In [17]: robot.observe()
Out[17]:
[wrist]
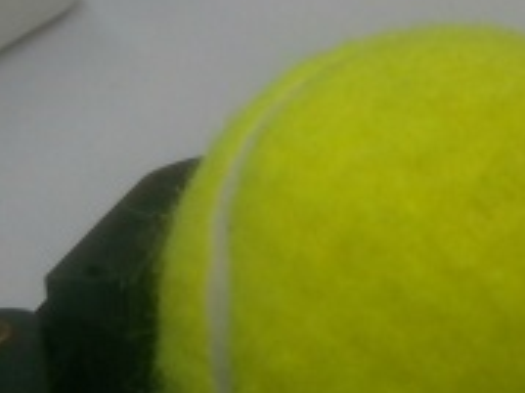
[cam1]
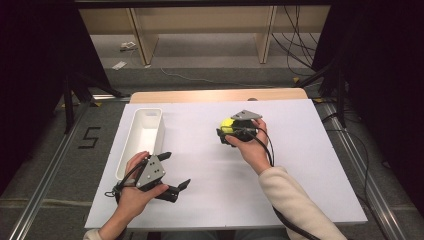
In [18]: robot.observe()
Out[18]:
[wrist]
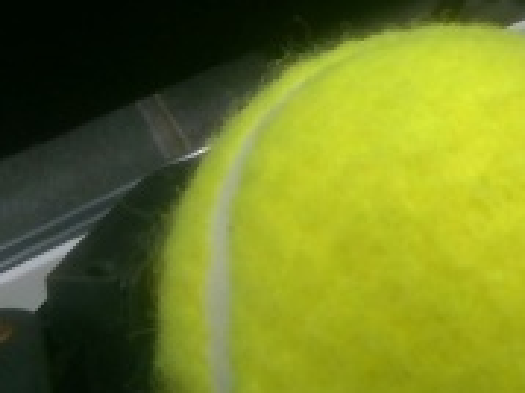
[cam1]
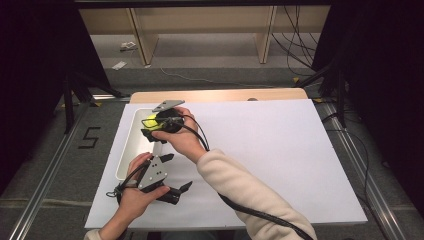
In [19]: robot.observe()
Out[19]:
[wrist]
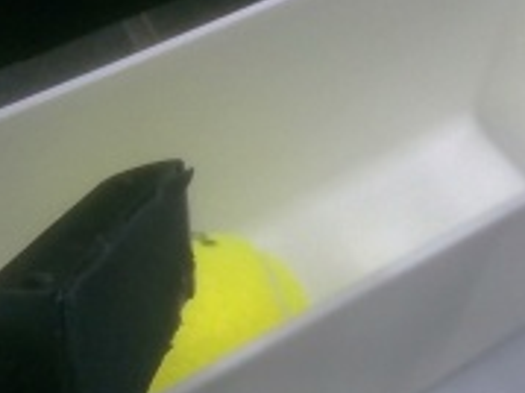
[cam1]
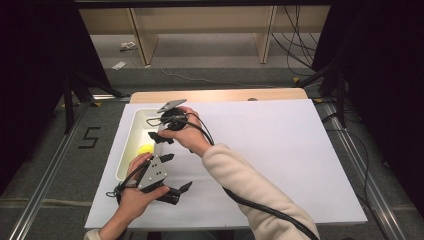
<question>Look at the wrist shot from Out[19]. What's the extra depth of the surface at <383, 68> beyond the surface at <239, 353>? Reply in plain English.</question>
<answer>Just about 0.094 m.</answer>
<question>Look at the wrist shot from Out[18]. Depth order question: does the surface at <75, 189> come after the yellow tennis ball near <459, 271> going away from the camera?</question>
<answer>Yes</answer>
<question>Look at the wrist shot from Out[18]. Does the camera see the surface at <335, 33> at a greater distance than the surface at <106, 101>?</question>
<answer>Yes</answer>
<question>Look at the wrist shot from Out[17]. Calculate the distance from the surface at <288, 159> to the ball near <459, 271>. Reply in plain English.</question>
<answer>approx 0.018 m</answer>
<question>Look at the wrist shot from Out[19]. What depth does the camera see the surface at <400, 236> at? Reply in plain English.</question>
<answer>It's 0.237 m away.</answer>
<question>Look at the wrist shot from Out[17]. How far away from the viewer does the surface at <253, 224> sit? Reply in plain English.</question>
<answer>I'd estimate 0.058 m.</answer>
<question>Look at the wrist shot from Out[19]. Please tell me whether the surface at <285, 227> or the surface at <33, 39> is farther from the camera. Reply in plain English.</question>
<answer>The more distant is the surface at <33, 39>.</answer>
